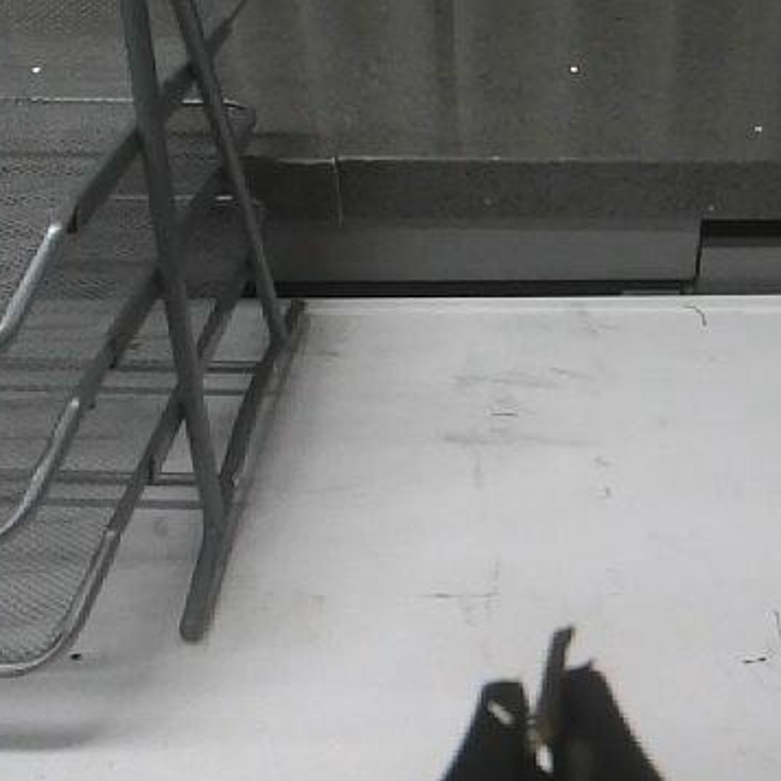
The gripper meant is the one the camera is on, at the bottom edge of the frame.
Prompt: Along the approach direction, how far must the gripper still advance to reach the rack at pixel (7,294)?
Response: 277 millimetres

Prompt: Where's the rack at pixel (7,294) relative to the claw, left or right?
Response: left

